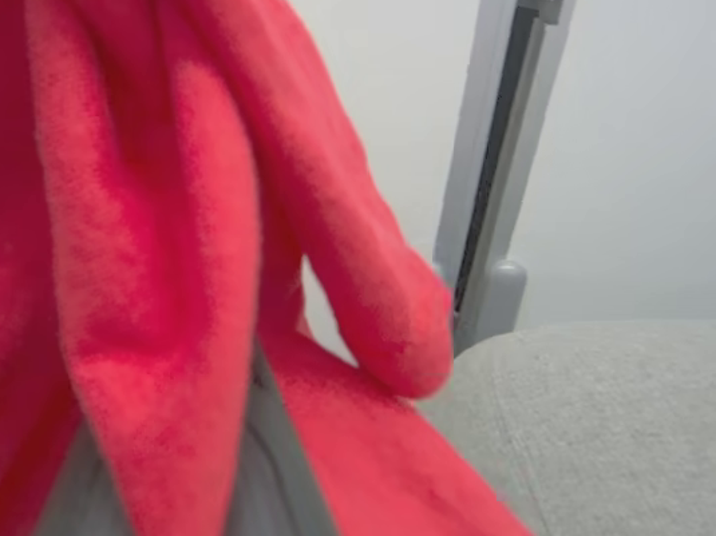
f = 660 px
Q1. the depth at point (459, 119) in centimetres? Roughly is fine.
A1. 60 centimeters

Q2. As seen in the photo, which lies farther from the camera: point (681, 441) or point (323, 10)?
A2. point (323, 10)

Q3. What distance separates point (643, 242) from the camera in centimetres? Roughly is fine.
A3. 71 centimeters

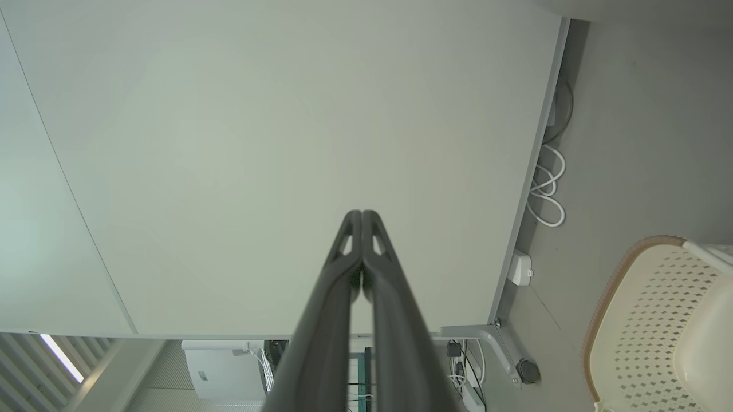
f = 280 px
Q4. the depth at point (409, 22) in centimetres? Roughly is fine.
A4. 55 centimeters

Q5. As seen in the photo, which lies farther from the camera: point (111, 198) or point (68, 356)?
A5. point (68, 356)

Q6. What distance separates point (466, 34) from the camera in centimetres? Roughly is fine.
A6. 56 centimeters

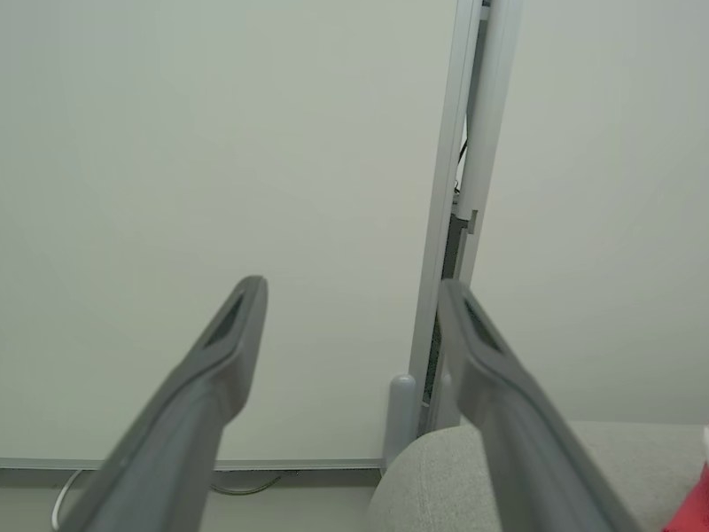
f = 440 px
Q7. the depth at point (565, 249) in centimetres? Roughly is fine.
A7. 62 centimeters

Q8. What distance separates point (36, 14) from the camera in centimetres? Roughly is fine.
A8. 46 centimeters

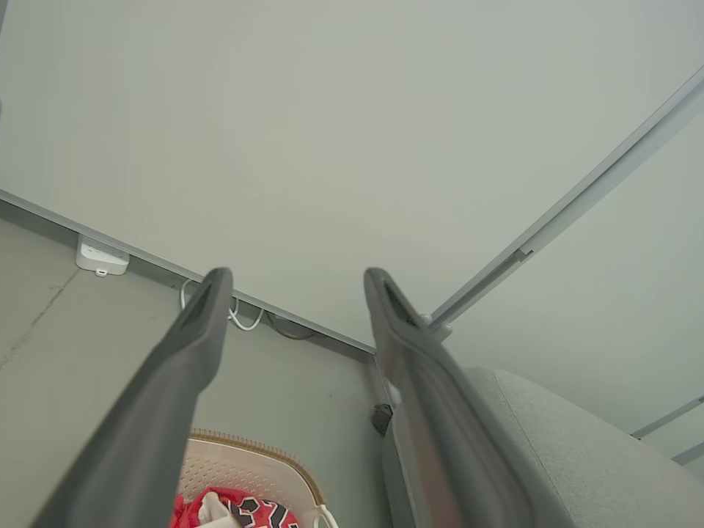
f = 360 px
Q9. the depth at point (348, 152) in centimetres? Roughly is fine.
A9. 63 centimeters

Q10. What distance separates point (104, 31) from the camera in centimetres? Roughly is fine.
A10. 45 centimeters

